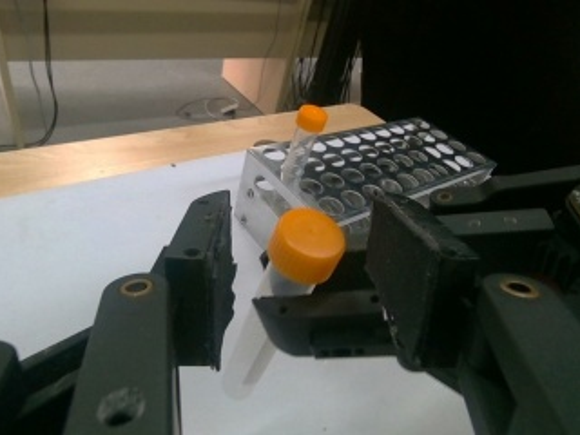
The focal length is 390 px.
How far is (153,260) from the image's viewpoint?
0.306 m

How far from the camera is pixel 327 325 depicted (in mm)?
115

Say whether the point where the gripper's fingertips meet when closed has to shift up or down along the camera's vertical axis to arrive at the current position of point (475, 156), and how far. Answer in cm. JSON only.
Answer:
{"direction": "up", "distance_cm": 7.0}

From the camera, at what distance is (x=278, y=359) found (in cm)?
26.9

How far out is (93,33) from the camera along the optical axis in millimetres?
1278

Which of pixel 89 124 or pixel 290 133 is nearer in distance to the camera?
pixel 290 133

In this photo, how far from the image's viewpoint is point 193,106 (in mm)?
1987

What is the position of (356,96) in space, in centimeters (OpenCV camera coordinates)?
(26.6, -49.1, 162.5)

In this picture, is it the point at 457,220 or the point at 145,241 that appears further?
the point at 145,241

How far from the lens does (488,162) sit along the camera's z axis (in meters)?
0.415

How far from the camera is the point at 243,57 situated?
64.32 inches

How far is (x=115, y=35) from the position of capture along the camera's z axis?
52.10 inches

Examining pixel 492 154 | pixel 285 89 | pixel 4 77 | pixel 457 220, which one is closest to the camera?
pixel 457 220

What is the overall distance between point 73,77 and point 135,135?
6.072 ft

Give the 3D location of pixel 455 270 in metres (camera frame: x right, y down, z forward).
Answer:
(0.029, 0.009, 0.071)

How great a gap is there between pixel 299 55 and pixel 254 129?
4.447ft

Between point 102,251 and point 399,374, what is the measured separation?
0.789 ft

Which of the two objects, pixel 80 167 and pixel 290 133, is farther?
pixel 290 133

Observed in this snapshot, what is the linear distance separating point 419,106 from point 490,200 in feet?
4.309

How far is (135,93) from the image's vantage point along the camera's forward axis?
195.5 centimetres

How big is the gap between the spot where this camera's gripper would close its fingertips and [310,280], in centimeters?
1.2

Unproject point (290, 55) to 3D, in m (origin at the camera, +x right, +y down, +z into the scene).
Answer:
(0.002, -0.717, 1.740)

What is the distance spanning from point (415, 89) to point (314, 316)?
4.501 ft

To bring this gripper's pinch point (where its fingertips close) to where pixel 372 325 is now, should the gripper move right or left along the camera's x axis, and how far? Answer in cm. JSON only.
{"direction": "right", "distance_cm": 2.2}

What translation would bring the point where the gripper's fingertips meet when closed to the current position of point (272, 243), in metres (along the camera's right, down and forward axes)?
(-0.006, 0.000, 0.003)

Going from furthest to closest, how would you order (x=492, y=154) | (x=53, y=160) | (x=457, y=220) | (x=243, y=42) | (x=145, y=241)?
(x=243, y=42) > (x=492, y=154) > (x=53, y=160) > (x=145, y=241) > (x=457, y=220)

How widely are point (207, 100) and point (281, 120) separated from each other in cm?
161.8
